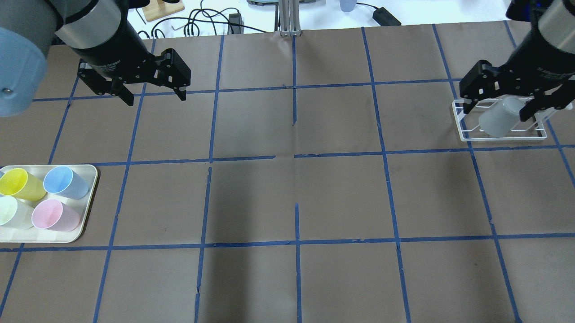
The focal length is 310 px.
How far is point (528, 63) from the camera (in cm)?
39.8
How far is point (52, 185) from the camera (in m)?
0.827
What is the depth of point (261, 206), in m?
0.827
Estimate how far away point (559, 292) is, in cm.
71.2
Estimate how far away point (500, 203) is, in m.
0.800
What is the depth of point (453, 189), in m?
0.825
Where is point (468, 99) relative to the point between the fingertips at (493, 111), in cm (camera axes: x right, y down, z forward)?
-5.7, -1.6, -2.7
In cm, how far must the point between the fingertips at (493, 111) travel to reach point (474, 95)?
7.2
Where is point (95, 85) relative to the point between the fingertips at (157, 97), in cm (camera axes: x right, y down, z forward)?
-6.6, -0.5, -6.7
